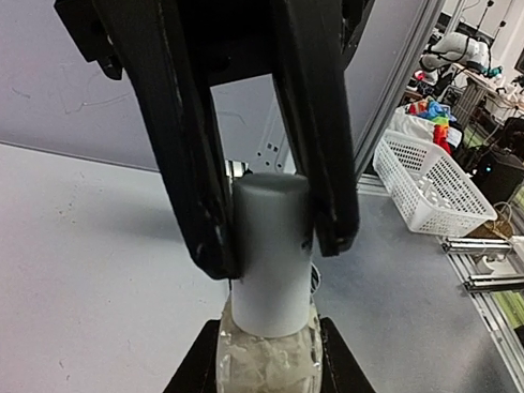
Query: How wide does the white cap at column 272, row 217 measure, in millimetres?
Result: 14
